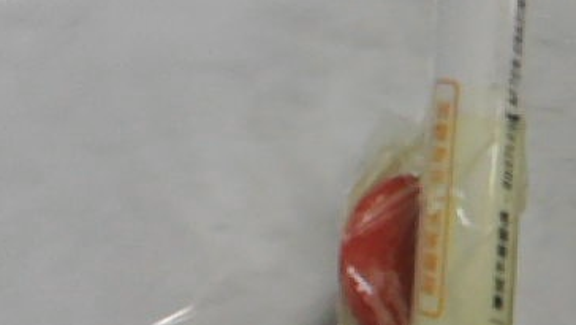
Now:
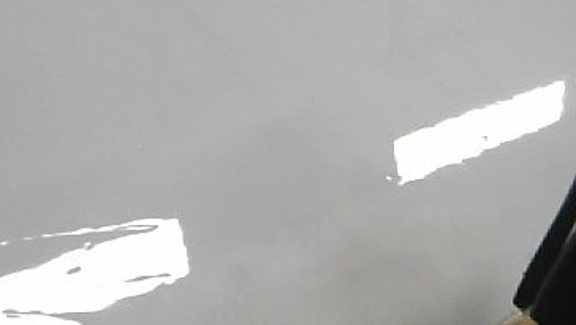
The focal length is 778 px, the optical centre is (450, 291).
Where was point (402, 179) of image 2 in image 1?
out of view
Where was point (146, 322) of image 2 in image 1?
out of view
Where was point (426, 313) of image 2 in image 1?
out of view
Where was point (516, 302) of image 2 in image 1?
moved
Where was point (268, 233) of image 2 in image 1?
out of view
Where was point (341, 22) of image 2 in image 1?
out of view
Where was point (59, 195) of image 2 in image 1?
out of view
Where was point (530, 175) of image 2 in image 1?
out of view
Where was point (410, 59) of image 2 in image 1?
out of view
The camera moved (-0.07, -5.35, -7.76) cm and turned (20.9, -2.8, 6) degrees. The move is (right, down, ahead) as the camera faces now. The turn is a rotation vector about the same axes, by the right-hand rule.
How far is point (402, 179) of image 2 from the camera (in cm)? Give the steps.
Match in image 1: out of view, so can't triangulate
Depth ≈ 33.9 cm
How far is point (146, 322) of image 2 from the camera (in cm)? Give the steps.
Match in image 1: out of view, so can't triangulate
Depth ≈ 24.4 cm
